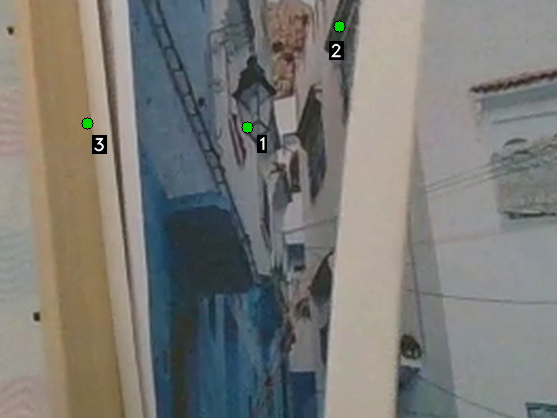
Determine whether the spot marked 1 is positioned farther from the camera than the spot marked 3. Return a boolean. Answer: False
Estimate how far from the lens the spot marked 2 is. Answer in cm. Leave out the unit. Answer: 25.3
